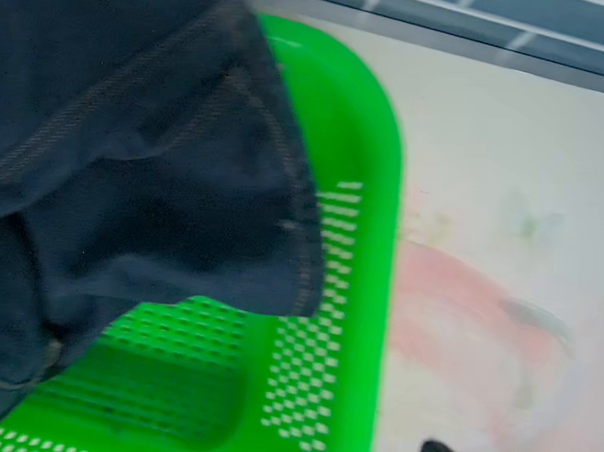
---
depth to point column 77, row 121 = 21.2 cm.
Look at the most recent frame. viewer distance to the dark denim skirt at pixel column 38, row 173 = 21.3 cm.
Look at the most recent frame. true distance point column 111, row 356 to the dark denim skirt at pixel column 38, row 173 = 12.5 cm.
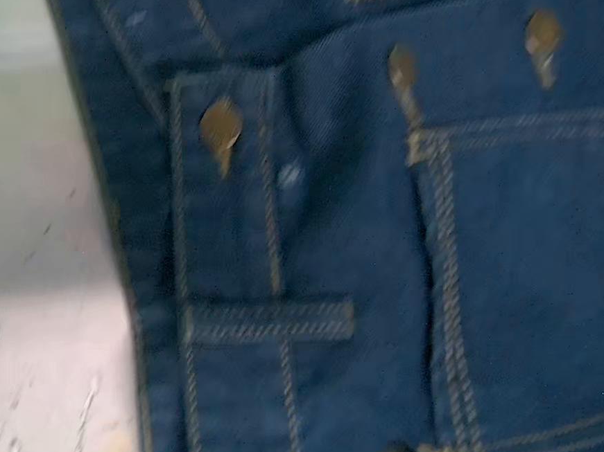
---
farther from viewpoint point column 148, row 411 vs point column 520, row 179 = Point column 520, row 179.
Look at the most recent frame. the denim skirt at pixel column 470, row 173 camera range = 20.8 cm.
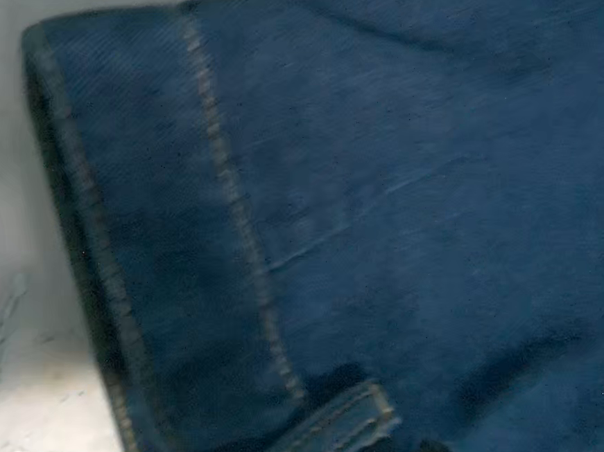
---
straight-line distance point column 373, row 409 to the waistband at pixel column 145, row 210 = 8.9 cm.
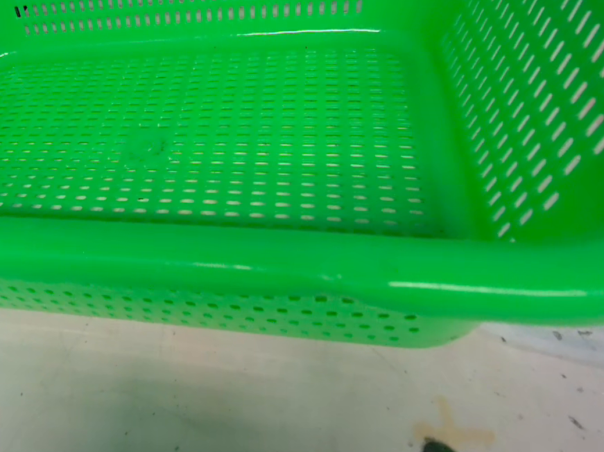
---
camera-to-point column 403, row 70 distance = 29.0 cm.
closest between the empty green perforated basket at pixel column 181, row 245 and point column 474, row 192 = The empty green perforated basket at pixel column 181, row 245.
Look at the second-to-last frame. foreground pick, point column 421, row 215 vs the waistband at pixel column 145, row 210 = The waistband at pixel column 145, row 210.
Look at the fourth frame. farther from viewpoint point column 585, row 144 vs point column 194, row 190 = Point column 194, row 190.
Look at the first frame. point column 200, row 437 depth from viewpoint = 29.3 cm.
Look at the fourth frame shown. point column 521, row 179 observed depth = 20.0 cm.
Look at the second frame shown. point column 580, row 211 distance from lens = 22.6 cm.
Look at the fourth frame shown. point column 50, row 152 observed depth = 24.7 cm.
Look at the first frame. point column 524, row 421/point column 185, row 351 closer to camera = Point column 185, row 351.
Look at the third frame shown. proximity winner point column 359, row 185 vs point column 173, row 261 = Point column 173, row 261.
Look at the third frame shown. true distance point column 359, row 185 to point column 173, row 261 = 6.5 cm.
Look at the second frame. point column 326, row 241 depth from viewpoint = 18.9 cm.
